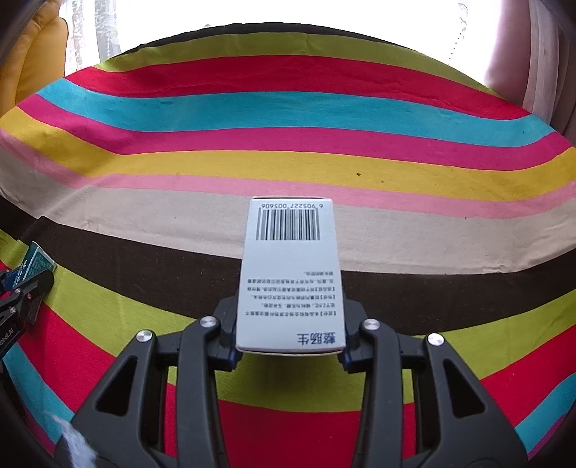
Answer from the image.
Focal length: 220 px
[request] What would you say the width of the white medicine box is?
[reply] 1.5 inches
